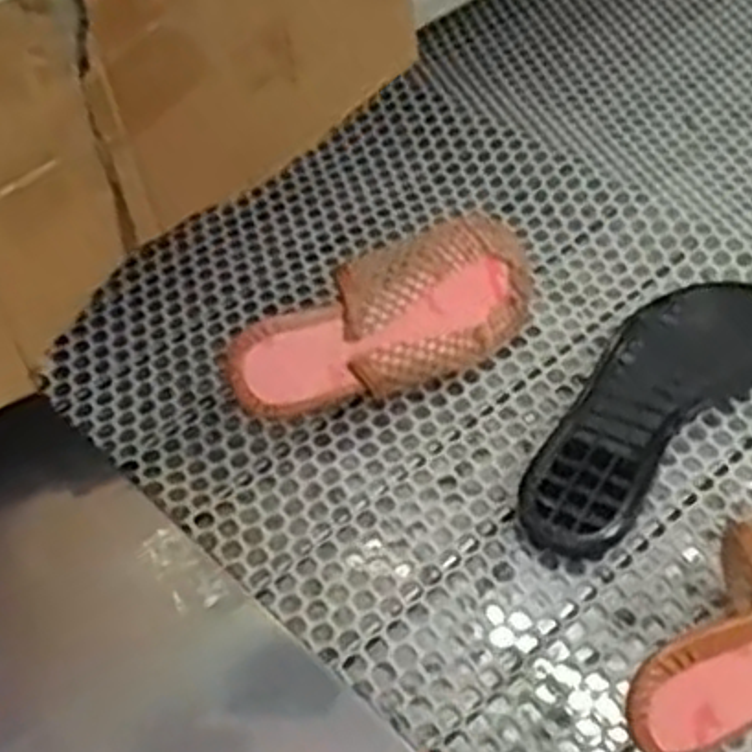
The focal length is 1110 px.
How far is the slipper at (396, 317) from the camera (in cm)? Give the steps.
Edge pixels: (232, 389), (529, 264)
True span across the line of sight ≈ 20.4 cm
Apparent span = sqrt((529 - 232)^2 + (389 - 264)^2) = 322 px
Distance from the camera = focal length * true span / apparent span = 1110 * 20.4 / 322 = 70.3 cm
